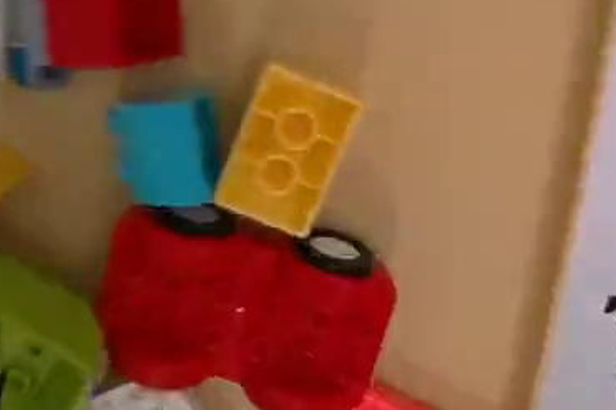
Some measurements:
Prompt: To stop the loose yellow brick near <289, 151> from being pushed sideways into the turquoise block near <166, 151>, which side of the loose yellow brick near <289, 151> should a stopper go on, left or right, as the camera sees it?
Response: Left

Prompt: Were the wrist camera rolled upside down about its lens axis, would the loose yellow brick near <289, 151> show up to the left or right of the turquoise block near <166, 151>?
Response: Left

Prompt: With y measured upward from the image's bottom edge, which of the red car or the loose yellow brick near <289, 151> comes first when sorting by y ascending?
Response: The red car

